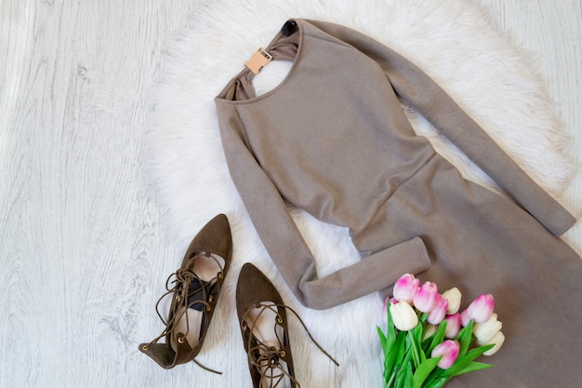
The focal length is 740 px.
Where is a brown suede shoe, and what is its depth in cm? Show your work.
Position in the image: (193, 296)
Endpoints: (165, 367), (223, 214)
Span in pixels = √((223 − 165)² + (367 − 214)²) = 164 px
Physical span ≈ 27.5 cm
Distance from the camera = focal length × physical span / span in pixels = 740 × 27.5 / 164 = 124.1 cm
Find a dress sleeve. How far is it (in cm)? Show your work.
Position in the image: (457, 127)
Endpoints: (310, 21), (567, 228)
Span in pixels = √((567 − 310)² + (228 − 21)²) = 330 px
Physical span ≈ 55.4 cm
Distance from the camera = focal length × physical span / span in pixels = 740 × 55.4 / 330 = 124.2 cm
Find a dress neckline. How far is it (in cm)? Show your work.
Position in the image: (246, 71)
Endpoints: (230, 103), (304, 34)
Span in pixels = √((304 − 230)² + (103 − 34)²) = 101 px
Physical span ≈ 17.5 cm
Distance from the camera = focal length × physical span / span in pixels = 740 × 17.5 / 101 = 128.2 cm
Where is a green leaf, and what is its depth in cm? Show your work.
Position in the image: (394, 354)
Endpoints: (386, 375), (403, 333)
Span in pixels = √((403 − 386)² + (375 − 333)²) = 45 px
Physical span ≈ 7.0 cm
Distance from the camera = focal length × physical span / span in pixels = 740 × 7.0 / 45 = 115.1 cm
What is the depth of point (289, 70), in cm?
129.2
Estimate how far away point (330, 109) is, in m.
1.26
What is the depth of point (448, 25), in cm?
131.9
